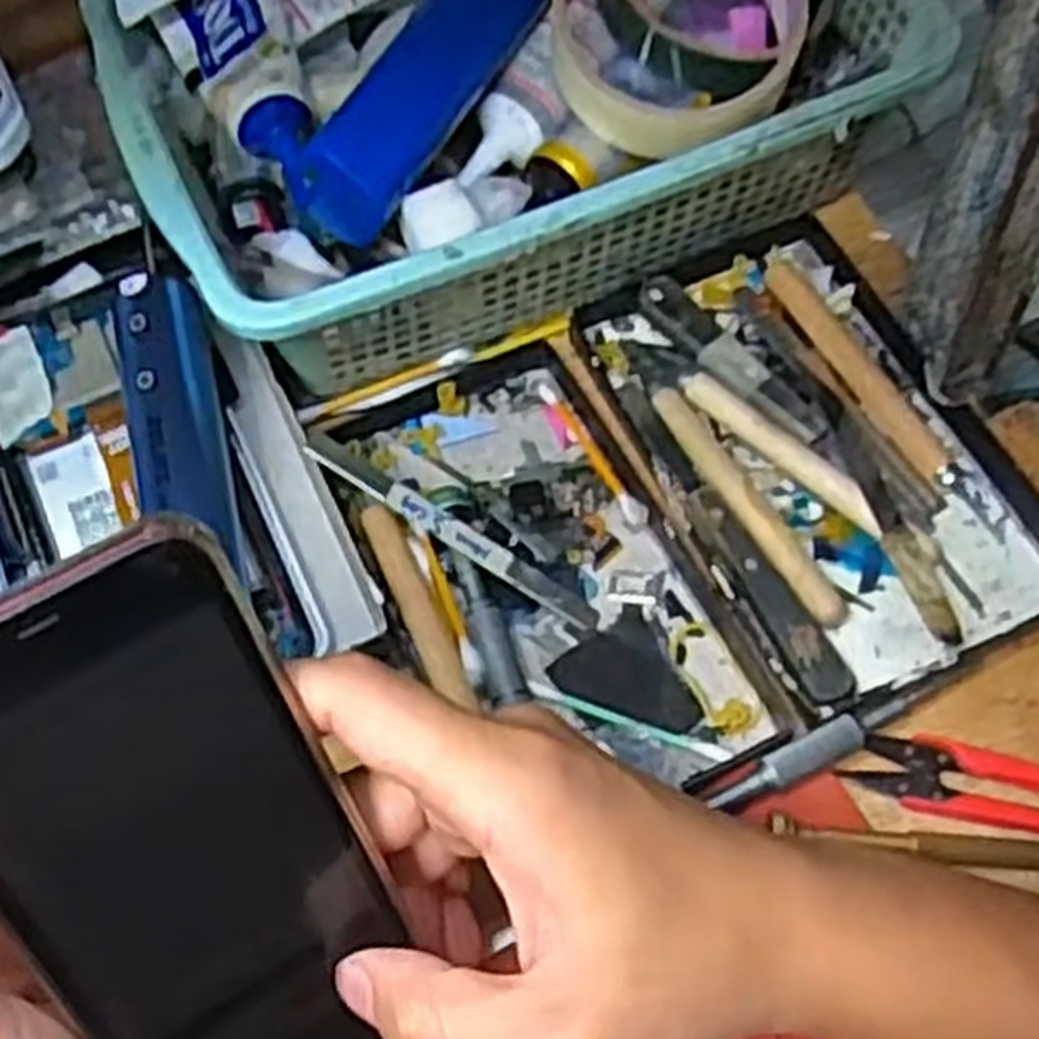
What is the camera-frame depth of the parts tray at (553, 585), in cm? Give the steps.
Edges: (435, 366), (701, 791)
Actual size across the view ~ 16.9 cm
Size in pixels = sqrt((701 - 435)**2 + (791 - 366)**2) = 501 px
Focal length ~ 1220 px
Depth = focal length * actual size / size in pixels = 1220 * 16.9 / 501 = 41.2 cm
